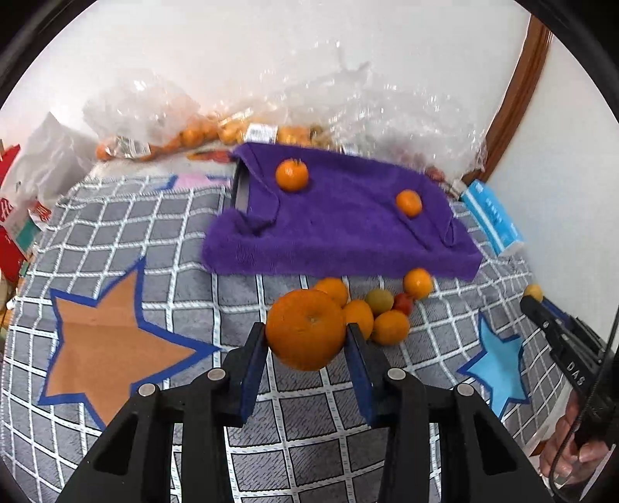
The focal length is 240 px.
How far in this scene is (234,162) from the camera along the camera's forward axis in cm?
32.9

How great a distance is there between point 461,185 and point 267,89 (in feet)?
1.787

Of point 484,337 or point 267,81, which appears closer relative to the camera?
point 484,337

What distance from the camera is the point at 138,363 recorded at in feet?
0.464

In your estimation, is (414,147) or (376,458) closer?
(376,458)

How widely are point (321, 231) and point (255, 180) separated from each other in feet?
0.370

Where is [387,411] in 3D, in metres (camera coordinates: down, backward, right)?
(0.044, -0.062, 0.025)

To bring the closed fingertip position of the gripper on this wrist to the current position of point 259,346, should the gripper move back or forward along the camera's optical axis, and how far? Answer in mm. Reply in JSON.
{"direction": "back", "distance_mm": 34}

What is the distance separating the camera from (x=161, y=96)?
0.729 ft

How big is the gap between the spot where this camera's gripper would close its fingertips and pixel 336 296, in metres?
0.074

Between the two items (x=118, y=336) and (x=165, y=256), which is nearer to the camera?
(x=118, y=336)

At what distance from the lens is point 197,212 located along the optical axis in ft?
0.804

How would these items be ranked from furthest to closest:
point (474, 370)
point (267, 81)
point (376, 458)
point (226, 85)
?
point (226, 85)
point (267, 81)
point (474, 370)
point (376, 458)

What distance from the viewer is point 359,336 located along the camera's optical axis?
98 mm

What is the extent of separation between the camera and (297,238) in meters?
0.250

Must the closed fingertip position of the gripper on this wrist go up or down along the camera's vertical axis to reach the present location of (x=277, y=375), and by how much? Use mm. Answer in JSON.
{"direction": "down", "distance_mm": 46}

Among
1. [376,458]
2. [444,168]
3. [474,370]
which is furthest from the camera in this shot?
[444,168]

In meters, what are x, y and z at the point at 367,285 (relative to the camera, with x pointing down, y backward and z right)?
(0.018, -0.240, 0.064)

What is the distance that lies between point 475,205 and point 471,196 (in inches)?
0.84

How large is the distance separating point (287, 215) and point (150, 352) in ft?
0.665

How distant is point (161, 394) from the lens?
2.50 inches

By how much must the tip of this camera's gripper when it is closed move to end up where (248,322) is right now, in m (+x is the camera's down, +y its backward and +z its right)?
(0.009, -0.060, -0.047)

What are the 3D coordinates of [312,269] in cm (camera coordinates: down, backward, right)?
(0.0, -22.4, 0.6)

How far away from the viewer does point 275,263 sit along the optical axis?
0.213 metres

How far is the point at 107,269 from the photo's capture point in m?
0.181

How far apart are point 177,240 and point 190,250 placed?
2.6cm

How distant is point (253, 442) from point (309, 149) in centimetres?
36.4
